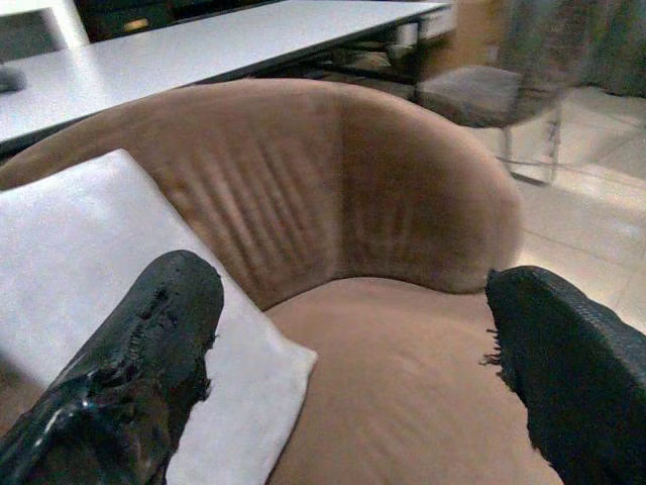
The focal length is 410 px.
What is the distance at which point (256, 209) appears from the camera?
2.277ft

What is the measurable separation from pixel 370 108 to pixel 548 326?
2.245ft

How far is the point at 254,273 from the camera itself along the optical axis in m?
0.710

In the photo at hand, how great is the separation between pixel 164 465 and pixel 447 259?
0.683 meters

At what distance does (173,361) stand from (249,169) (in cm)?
63.5

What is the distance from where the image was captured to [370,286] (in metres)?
0.772

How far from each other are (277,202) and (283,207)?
14mm

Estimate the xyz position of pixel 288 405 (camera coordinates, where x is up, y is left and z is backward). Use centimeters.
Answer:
(-20.6, 4.3, -51.1)

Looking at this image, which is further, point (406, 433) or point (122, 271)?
point (406, 433)

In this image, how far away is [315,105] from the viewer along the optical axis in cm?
72.0

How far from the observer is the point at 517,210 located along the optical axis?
67.1 cm

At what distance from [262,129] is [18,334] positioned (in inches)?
17.93

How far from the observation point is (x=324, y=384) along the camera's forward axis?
23.02 inches

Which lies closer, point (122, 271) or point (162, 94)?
point (122, 271)

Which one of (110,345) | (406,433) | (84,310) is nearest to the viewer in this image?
(110,345)

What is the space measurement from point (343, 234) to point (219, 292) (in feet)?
2.161

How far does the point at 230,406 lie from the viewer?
450 mm

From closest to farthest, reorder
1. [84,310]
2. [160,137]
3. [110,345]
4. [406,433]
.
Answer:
[110,345], [84,310], [406,433], [160,137]

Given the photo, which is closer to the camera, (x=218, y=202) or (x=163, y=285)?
(x=163, y=285)

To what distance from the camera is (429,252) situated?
2.367 ft

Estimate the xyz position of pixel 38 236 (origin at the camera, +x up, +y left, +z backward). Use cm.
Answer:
(0.3, 28.3, -41.0)

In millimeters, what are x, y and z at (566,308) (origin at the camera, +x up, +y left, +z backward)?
(-12, -44, -74)

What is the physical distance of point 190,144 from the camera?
0.652 m
